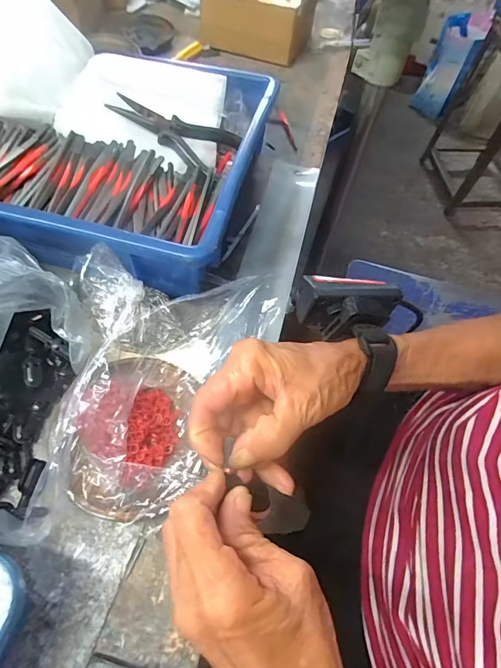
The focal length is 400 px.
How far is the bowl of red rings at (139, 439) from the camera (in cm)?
28.1
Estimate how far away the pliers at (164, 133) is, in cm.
43.0
